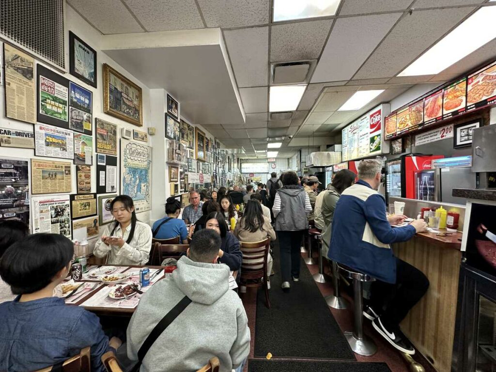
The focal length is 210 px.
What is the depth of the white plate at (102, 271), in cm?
184.8
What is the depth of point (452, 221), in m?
1.870
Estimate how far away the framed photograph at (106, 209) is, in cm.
237.1
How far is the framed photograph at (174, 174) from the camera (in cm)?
371.3
